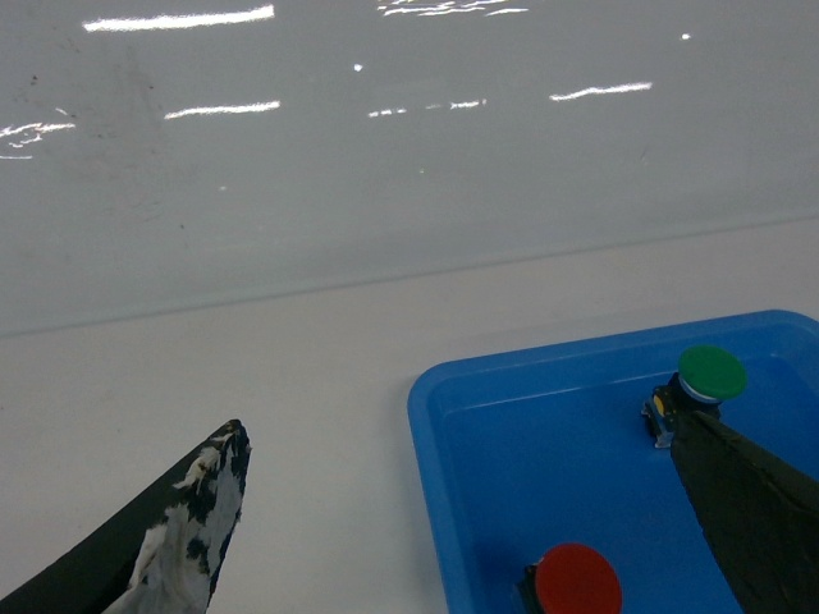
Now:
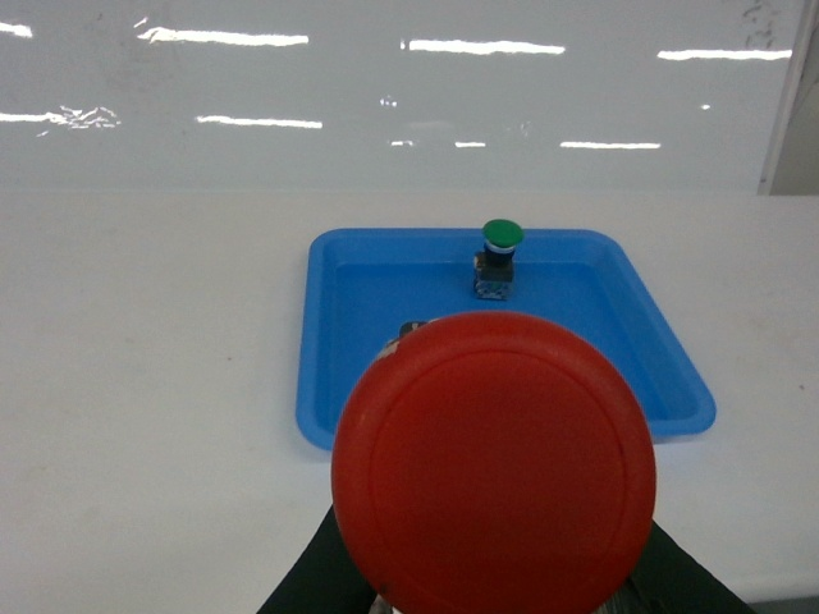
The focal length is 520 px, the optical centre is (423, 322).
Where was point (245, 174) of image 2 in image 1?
[272, 267]
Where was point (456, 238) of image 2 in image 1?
[604, 353]
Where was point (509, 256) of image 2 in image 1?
[717, 404]
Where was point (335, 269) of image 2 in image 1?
[441, 423]
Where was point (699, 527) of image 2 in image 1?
out of view
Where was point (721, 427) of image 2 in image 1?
out of view
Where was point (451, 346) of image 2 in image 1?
moved
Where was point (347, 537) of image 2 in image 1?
on the gripper
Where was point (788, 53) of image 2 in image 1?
out of view
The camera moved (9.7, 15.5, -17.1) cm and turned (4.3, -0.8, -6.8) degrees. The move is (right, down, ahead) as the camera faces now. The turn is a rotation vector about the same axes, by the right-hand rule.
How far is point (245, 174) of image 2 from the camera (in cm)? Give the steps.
Same point in image 1: (272, 267)
Lens distortion: small
With the camera's turn undone = (272, 267) rotated by (-4.3, 0.8, 6.8) degrees = (286, 289)
Shift in y = 289 − 174 = 115 px
Pixels from centre = 289 − 322 = -33 px
Depth = (focal length × move down − pixels from centre × move ahead) / shift = (520 × 15.5 − (-33) × (-17.1)) / 115 = (8060 − 564.3) / 115 = 7495.7 / 115 = 65.2 cm
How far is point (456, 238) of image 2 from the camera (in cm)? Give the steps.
Same point in image 1: (604, 353)
Lens distortion: small
With the camera's turn undone = (604, 353) rotated by (-4.3, 0.8, 6.8) degrees = (606, 415)
Shift in y = 415 − 238 = 177 px
Pixels from centre = 415 − 322 = 93 px
Depth = (focal length × move down − pixels from centre × move ahead) / shift = (520 × 15.5 − 93 × (-17.1)) / 177 = (8060 − (-1590.3)) / 177 = 9650.3 / 177 = 54.5 cm
